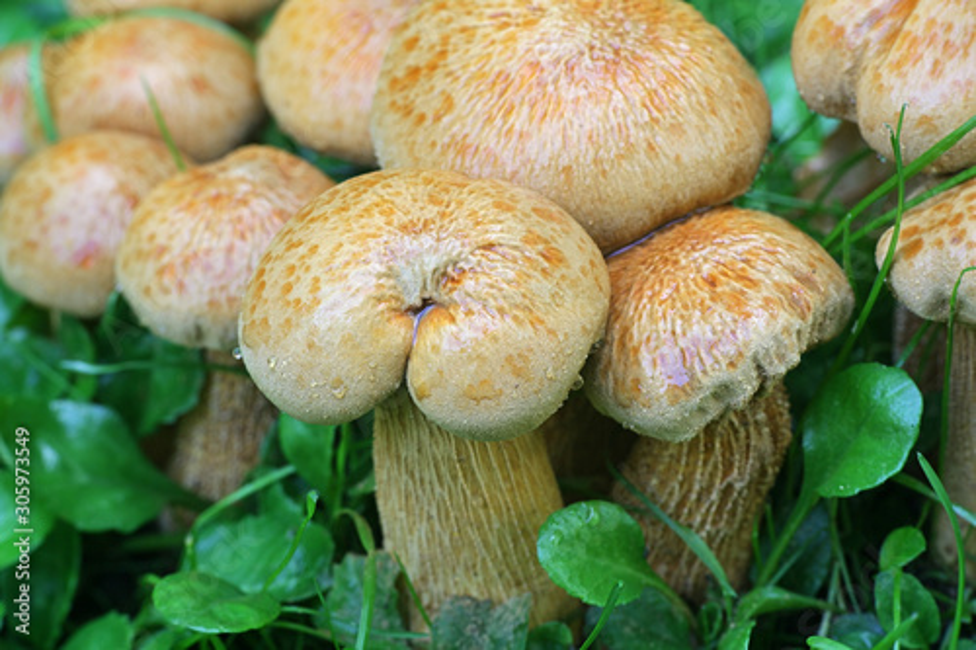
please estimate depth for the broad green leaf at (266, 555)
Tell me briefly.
Estimated at 32.0 centimetres.
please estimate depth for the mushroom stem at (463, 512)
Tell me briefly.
Estimated at 29.5 centimetres.
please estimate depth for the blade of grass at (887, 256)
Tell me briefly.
Estimated at 27.4 centimetres.
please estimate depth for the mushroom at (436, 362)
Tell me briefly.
Estimated at 25.8 centimetres.
